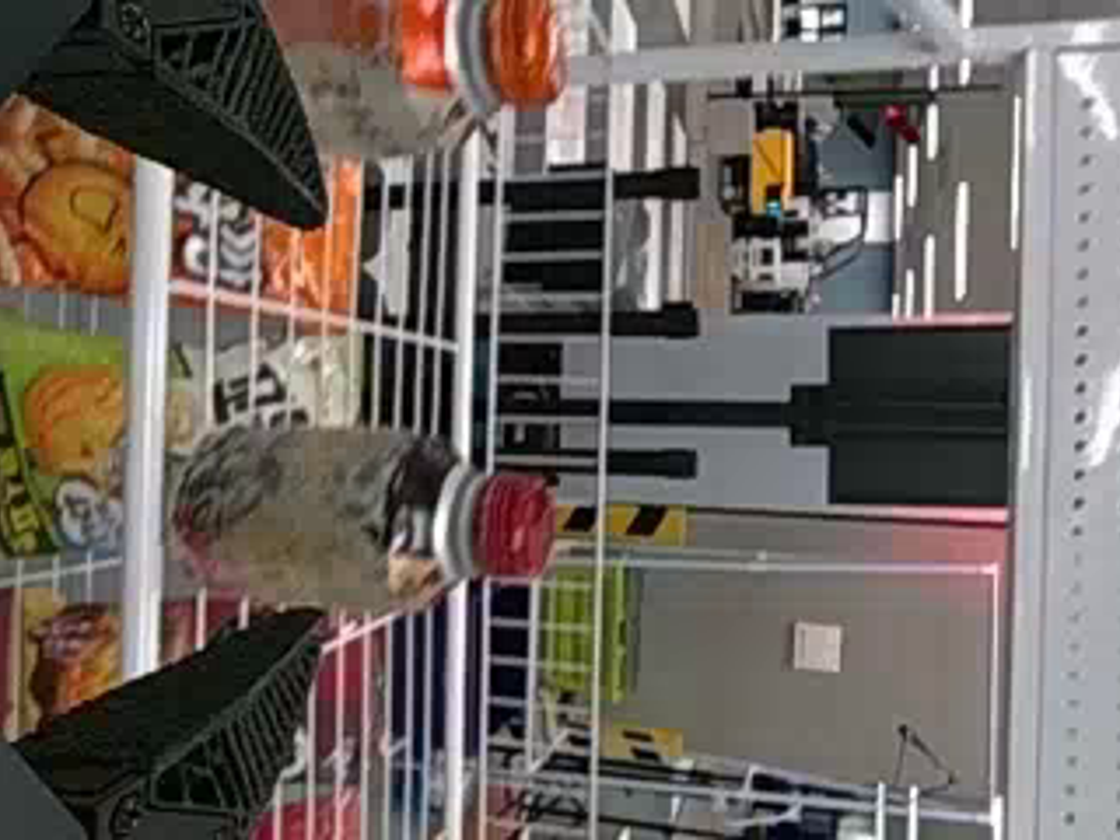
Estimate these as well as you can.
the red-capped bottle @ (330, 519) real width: 6.5 cm.
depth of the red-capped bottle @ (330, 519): 24.5 cm.
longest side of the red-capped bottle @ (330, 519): 13.2 cm.
